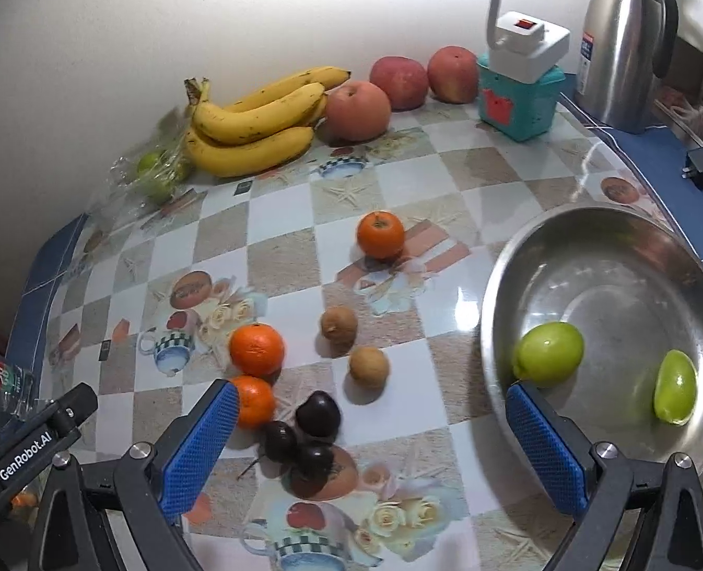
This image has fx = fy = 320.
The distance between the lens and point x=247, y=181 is 34 cm.
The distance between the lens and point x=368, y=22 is 32 cm.
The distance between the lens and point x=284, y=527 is 16 cm.
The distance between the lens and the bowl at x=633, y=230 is 18 cm.
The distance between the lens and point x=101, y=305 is 30 cm.
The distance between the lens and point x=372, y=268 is 24 cm.
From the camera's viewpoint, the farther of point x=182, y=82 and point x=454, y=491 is point x=182, y=82.
